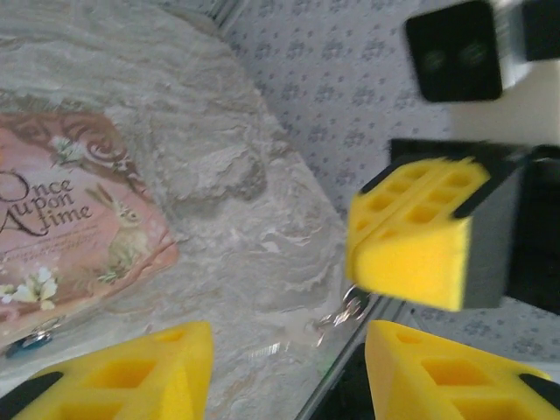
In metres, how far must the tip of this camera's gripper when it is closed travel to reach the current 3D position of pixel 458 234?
0.064

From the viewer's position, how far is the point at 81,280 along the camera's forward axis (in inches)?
10.65

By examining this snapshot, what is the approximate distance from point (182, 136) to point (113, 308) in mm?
284

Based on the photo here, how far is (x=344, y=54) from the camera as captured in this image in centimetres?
68.9

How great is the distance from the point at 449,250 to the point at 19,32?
1.827 ft

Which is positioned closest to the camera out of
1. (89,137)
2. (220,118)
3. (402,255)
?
(402,255)

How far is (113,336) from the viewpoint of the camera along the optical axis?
0.344m

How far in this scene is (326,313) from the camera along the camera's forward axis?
567 mm

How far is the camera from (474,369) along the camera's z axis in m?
0.067

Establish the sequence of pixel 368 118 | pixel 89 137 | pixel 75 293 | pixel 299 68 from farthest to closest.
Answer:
pixel 299 68 → pixel 368 118 → pixel 89 137 → pixel 75 293

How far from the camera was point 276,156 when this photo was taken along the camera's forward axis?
0.680m

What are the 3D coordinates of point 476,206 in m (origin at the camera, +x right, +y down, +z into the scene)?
(0.064, -0.001, 0.114)

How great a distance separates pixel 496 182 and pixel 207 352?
0.111m

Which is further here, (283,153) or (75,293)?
(283,153)

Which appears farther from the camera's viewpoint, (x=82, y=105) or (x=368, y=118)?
(x=368, y=118)

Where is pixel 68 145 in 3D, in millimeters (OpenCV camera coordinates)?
(-199, -60, 314)

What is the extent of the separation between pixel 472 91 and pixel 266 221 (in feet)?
1.465

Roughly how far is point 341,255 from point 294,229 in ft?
0.402

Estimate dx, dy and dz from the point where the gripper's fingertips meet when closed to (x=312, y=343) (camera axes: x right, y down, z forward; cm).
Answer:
(4.2, 16.5, 42.3)

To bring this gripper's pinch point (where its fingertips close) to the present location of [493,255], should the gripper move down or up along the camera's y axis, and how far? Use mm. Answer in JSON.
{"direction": "up", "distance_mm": 18}

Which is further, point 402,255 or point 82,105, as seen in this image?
point 82,105

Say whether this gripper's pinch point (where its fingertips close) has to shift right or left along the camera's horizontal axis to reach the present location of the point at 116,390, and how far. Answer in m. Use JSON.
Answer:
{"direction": "left", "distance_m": 0.030}

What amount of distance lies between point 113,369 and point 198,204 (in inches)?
17.20

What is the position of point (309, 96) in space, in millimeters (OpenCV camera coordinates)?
(55, -251, 756)

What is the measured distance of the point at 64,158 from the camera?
30.6 centimetres

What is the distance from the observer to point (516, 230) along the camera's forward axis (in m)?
0.142

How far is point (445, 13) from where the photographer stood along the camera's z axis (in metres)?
0.137
